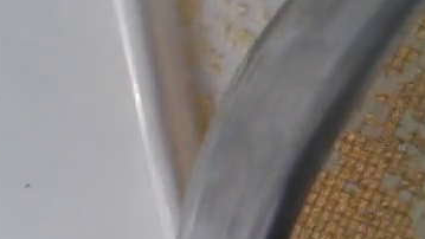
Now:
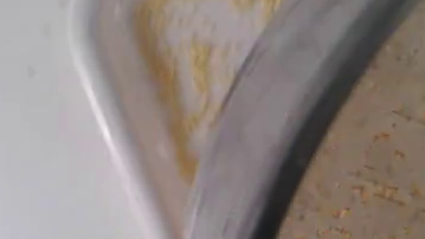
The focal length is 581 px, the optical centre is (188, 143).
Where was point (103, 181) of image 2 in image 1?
[123, 125]
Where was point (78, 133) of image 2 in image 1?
[105, 72]
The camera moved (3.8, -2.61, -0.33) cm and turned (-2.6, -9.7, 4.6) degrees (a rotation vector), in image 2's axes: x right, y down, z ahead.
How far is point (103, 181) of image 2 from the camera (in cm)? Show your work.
Same point in image 1: (123, 125)
Lens distortion: small
Without the rotation = (123, 125) rotated by (2.6, 9.7, -4.6) degrees = (219, 100)
Parallax in x = 219 - 103 = 116 px
Pixels from centre = 219 - 188 = 31 px
Depth = (focal length * move right - pixels from centre * move ahead) / parallax = (581 * 3.8 - 31 * (-0.33)) / 116 = (2207.8 - (-10.23)) / 116 = 2218.03 / 116 = 19.1 cm
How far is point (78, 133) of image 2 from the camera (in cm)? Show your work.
Same point in image 1: (105, 72)
Lens distortion: small
Without the rotation = (105, 72) rotated by (2.6, 9.7, -4.6) degrees = (197, 49)
Parallax in x = 197 - 78 = 119 px
Pixels from centre = 197 - 188 = 9 px
Depth = (focal length * move right - pixels from centre * move ahead) / parallax = (581 * 3.8 - 9 * (-0.33)) / 119 = (2207.8 - (-2.97)) / 119 = 2210.77 / 119 = 18.6 cm
